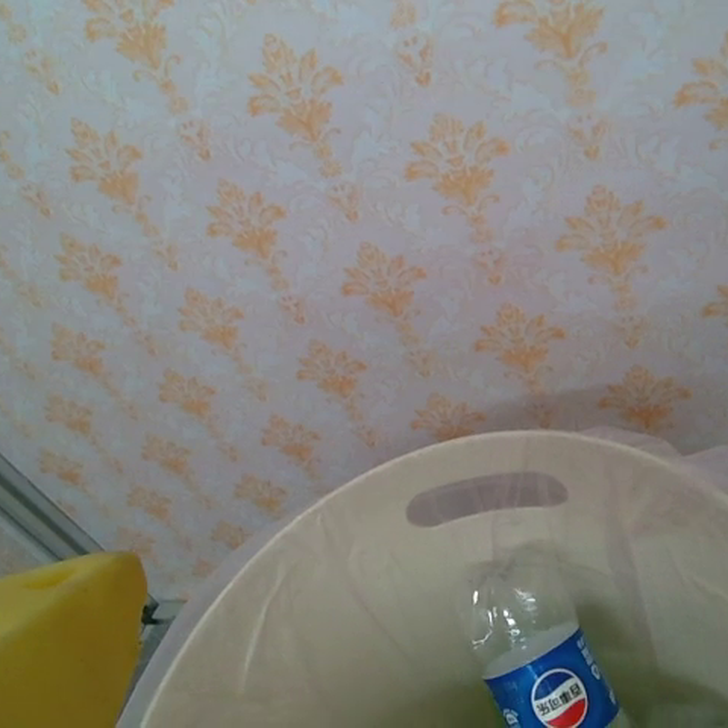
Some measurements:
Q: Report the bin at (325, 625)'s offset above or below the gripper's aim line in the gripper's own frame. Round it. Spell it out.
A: Twenty centimetres down.
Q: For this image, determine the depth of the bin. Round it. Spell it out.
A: Thirty-two centimetres.
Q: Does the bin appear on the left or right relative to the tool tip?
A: Left.
